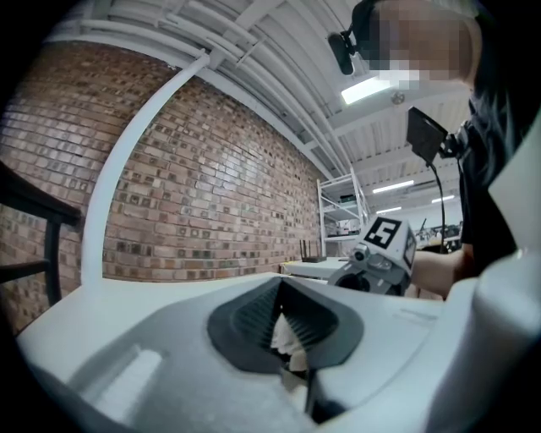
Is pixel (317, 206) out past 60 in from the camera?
Yes

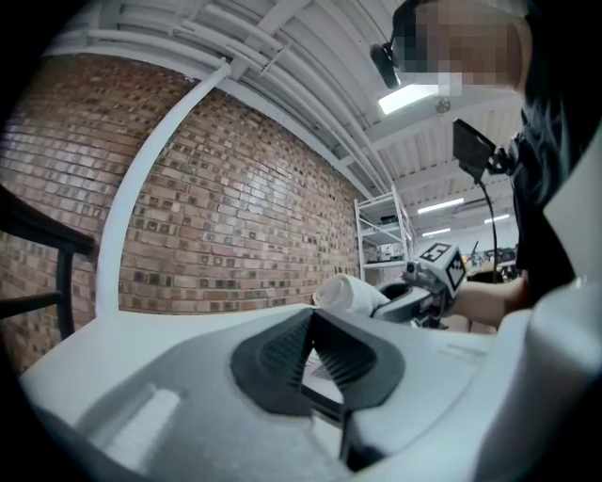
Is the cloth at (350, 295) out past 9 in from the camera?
No

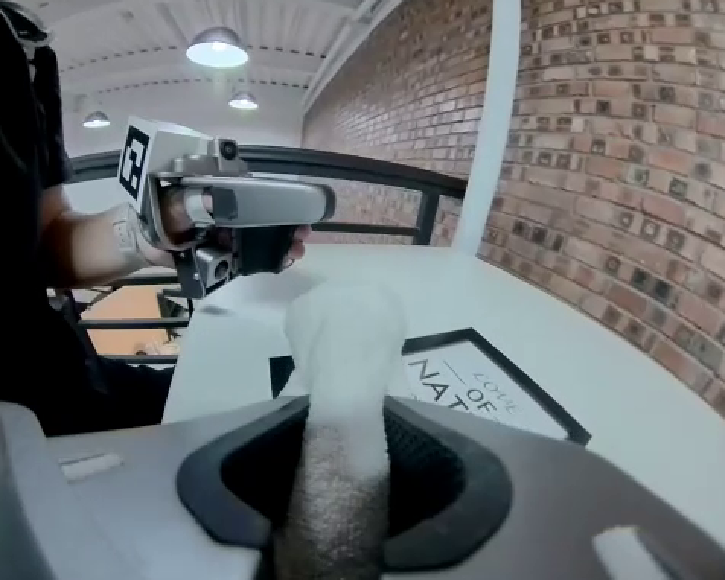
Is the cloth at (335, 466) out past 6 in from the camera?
No

